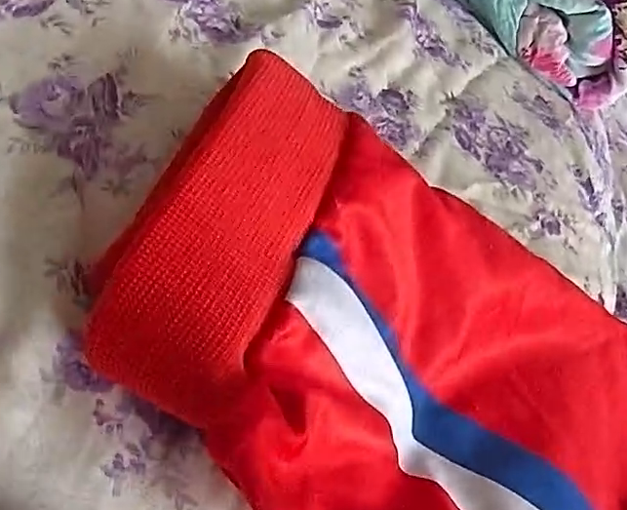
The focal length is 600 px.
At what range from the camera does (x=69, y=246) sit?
15.0 centimetres

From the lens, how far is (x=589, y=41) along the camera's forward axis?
0.414 meters

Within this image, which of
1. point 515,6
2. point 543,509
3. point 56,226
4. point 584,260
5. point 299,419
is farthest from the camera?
point 515,6

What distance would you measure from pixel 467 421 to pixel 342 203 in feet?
0.294

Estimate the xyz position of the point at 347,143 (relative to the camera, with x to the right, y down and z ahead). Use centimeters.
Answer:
(1.0, -3.3, 17.5)

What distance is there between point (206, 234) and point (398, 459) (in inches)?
3.11

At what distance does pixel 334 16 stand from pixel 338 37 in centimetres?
2.2

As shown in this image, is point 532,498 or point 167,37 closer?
point 532,498

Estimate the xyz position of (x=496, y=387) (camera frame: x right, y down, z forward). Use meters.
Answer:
(0.067, 0.046, 0.208)

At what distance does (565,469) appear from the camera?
207 millimetres

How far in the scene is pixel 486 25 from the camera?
1.434 ft

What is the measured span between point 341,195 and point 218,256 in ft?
0.141

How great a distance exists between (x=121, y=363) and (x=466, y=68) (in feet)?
1.015

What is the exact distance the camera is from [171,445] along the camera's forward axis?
5.35 inches

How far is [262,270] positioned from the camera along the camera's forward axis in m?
0.140

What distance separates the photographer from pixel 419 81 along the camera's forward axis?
1.049ft

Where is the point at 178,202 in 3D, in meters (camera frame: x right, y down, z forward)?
(-0.030, -0.013, 0.136)

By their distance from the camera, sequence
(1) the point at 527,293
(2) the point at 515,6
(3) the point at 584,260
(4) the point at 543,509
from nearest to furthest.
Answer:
(4) the point at 543,509 < (1) the point at 527,293 < (3) the point at 584,260 < (2) the point at 515,6

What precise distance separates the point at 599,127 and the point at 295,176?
41.0cm

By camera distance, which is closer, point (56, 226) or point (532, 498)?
point (56, 226)

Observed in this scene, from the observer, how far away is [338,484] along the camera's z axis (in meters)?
0.136

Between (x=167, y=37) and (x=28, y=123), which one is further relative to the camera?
(x=167, y=37)

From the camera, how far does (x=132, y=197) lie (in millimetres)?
171
